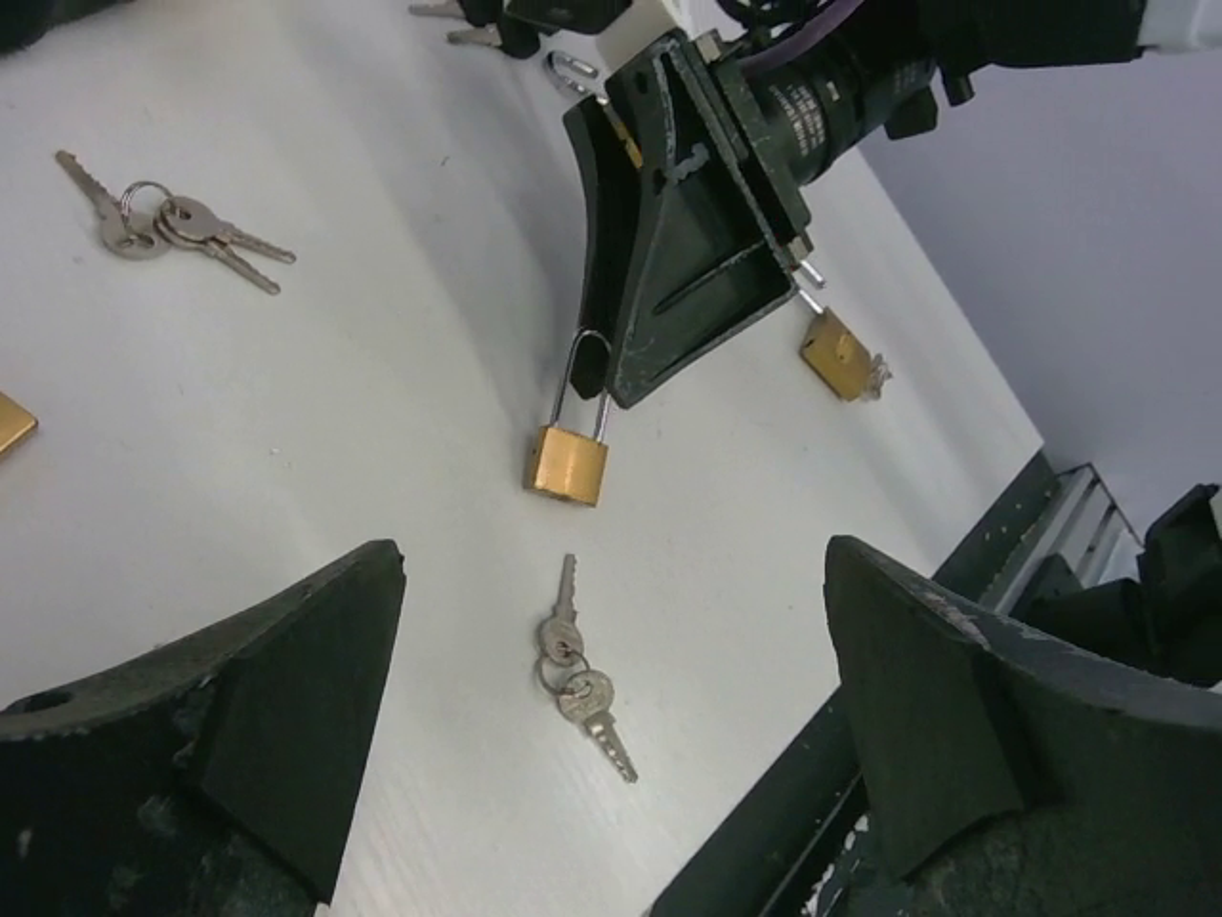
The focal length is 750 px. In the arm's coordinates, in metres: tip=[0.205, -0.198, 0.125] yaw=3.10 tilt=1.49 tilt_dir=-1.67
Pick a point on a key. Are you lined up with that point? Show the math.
Key: at (587, 696)
Spot straight below the gripper: (392, 694)
Gap right in the image ≈ 0.071 m
Gap up in the image ≈ 0.011 m
Image right, in the arm's axes = (cos(yaw), sin(yaw)) = (cos(3.10), sin(3.10)) = (-0.999, 0.042)
Image up, in the arm's axes = (-sin(yaw), cos(yaw)) = (-0.042, -0.999)
Move = gap right * image right + gap up * image up = 0.071 * (-0.999, 0.042) + 0.011 * (-0.042, -0.999) = (-0.071, -0.008) m
New position = tip + move = (0.205, -0.198) + (-0.071, -0.008) = (0.134, -0.206) m
Distance to move = sqrt((-0.071)^2 + (-0.008)^2) = 0.071 m
Lined up (within 0.02 m)? 0.071 >= 0.02, so no
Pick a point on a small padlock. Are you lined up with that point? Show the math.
Small padlock: at (566, 467)
Spot straight below the gripper: (392, 694)
Gap right in the image ≈ 0.049 m
Gap up in the image ≈ 0.093 m
Image right, in the arm's axes = (cos(yaw), sin(yaw)) = (cos(3.10), sin(3.10)) = (-0.999, 0.042)
Image up, in the arm's axes = (-sin(yaw), cos(yaw)) = (-0.042, -0.999)
Move = gap right * image right + gap up * image up = 0.049 * (-0.999, 0.042) + 0.093 * (-0.042, -0.999) = (-0.053, -0.091) m
New position = tip + move = (0.205, -0.198) + (-0.053, -0.091) = (0.152, -0.289) m
Distance to move = sqrt((-0.053)^2 + (-0.091)^2) = 0.105 m
Lined up (within 0.02 m)? 0.105 >= 0.02, so no
